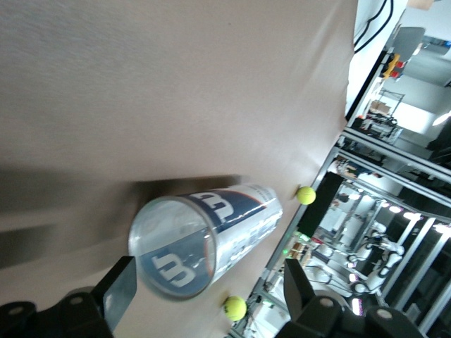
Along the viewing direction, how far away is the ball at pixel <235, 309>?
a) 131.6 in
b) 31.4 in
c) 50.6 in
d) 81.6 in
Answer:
b)
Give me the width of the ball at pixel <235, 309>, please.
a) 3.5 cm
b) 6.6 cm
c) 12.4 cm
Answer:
b)
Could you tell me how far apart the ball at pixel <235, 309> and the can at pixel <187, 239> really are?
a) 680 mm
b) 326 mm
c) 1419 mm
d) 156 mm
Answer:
a)
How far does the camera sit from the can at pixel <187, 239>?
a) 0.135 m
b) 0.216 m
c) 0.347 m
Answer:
b)
